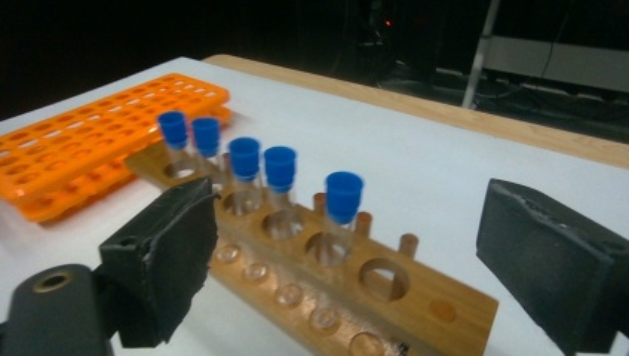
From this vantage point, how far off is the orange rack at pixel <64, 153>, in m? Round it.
Its depth is about 0.31 metres.

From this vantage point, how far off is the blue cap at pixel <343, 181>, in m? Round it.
Its depth is about 0.14 metres.

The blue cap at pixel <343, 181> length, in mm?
Around 22 millimetres long.

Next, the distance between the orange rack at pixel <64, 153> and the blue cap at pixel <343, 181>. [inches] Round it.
Roughly 12 inches.

